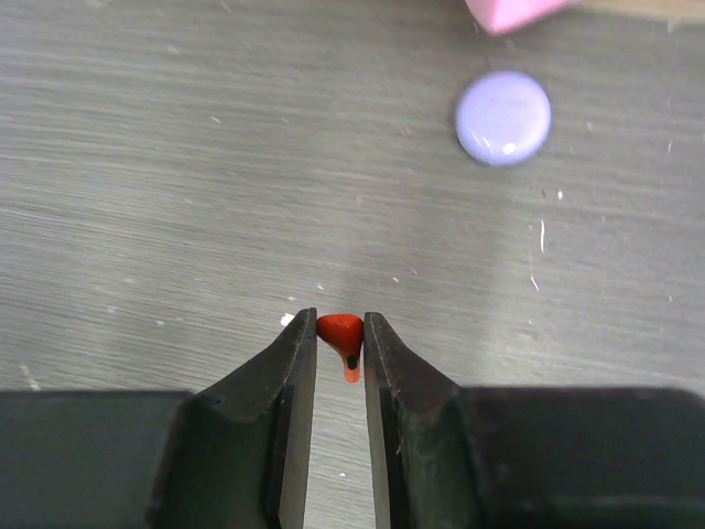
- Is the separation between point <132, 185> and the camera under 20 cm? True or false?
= false
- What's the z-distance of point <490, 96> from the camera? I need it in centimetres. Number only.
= 22.5
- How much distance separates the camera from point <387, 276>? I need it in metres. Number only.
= 0.251
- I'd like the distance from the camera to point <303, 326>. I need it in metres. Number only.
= 0.126
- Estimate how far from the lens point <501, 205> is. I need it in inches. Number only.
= 9.6
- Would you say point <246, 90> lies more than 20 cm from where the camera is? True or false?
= true
